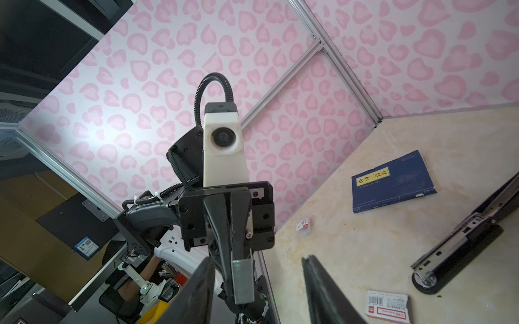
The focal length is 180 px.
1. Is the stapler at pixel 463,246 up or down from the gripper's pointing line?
Down.
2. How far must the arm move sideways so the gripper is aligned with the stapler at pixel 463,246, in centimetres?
Right: 33.4 cm.
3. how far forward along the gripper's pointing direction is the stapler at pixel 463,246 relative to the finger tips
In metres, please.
Approximately 0.138 m.
